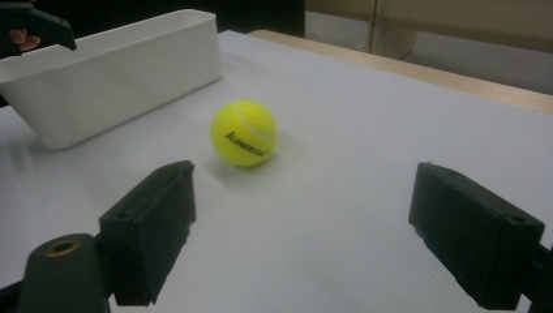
Input: How much distance separates the camera from the bin at 119,78 in mm? Reply in plain English.
Output: 355 mm or so.
Input: What's the distance to the ball at 244,131 from the camera position in mm? Reply in plain English.
Output: 259 mm or so.
Input: What's the camera depth reading for the point at 273,243 in mm? Reply in plain English.
Output: Approximately 230 mm.
Input: How far into the scene is the point at 106,95, counting from the camera in mm? Reply in plain English.
Output: 352 mm from the camera.
Input: Guess how far the point at 386,55 is from the lens. Report lengths in mm. Reply in plain English.
Output: Around 1883 mm.
Input: Which is closer to where the photo was taken from, the point at 492,131 or the point at 522,103? Reply in plain English.
Output: The point at 492,131 is nearer.
Input: Measure how far the ball at 244,131 and the point at 457,104 are from each other. Report lengths in mm. Reply in plain English.
Output: About 284 mm.
Input: What's the distance to the point at 457,104 from the camera position in mm? Reply in plain English.
Output: Depth: 362 mm.
